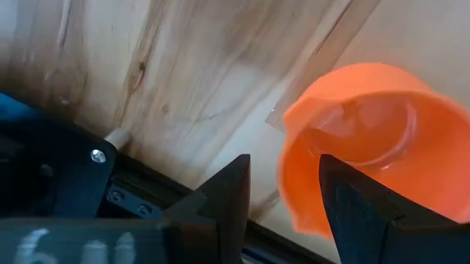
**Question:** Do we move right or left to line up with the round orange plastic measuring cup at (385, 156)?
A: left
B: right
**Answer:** B

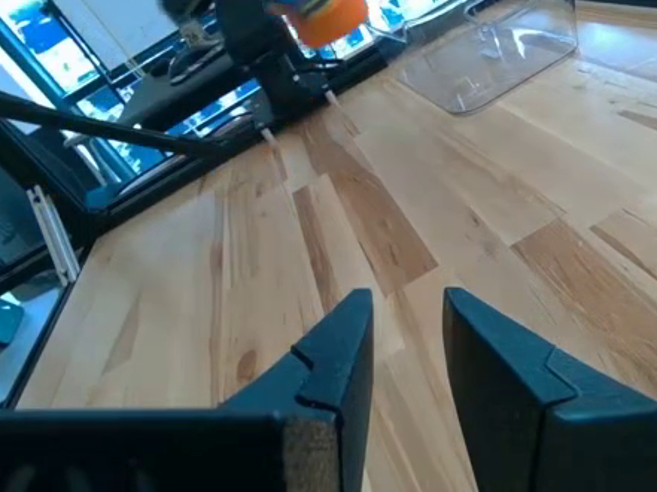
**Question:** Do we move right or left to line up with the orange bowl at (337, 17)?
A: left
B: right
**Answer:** A

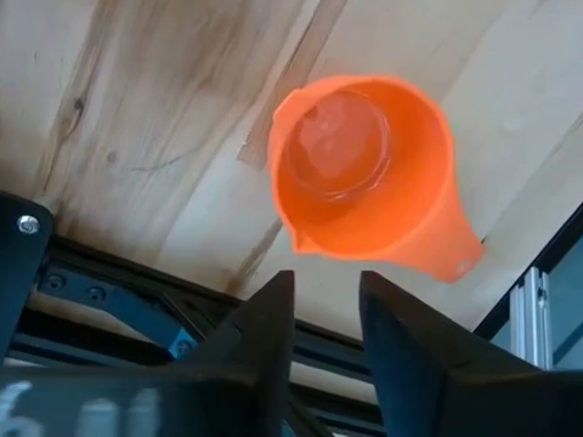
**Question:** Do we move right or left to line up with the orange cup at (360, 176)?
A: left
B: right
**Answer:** B

